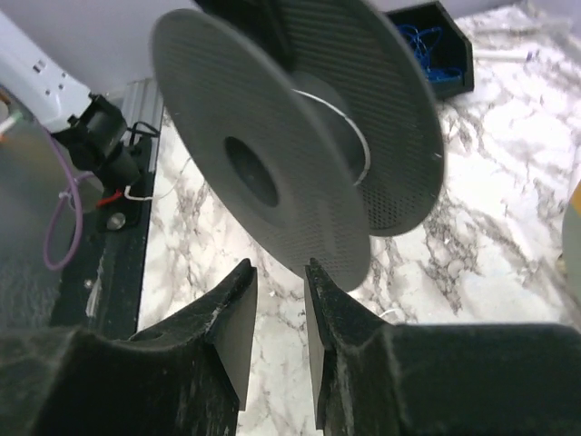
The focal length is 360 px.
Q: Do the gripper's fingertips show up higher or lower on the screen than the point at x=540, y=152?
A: The gripper's fingertips are lower in the photo.
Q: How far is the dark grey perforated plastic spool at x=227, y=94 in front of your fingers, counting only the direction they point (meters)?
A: That'd be 0.091 meters.
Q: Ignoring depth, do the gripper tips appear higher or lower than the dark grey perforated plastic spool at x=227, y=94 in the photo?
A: The gripper tips are lower in the photo.
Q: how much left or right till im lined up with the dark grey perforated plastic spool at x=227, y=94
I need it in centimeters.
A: 2.9 centimeters left or so.
